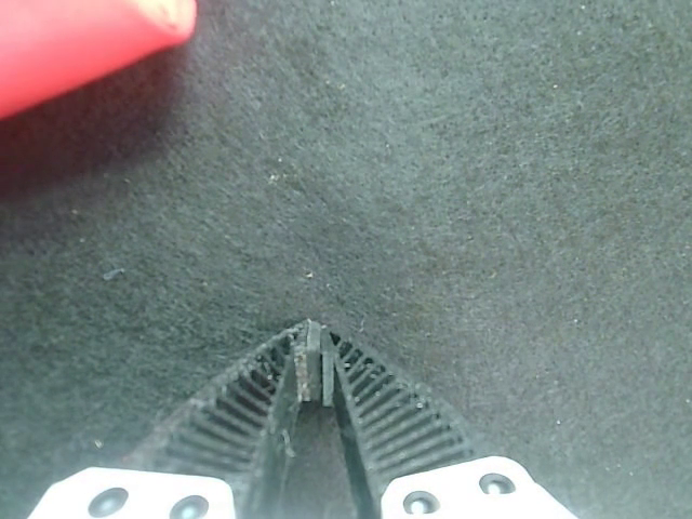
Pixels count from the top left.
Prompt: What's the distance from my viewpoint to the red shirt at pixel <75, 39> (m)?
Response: 0.098 m.

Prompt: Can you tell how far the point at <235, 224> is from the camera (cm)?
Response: 12.3 cm.

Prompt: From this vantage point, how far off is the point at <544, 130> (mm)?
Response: 132 mm.

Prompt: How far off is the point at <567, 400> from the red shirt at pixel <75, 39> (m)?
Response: 0.150 m.

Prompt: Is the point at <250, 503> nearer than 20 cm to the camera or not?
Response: Yes.

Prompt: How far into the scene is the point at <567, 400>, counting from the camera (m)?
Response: 0.139 m.

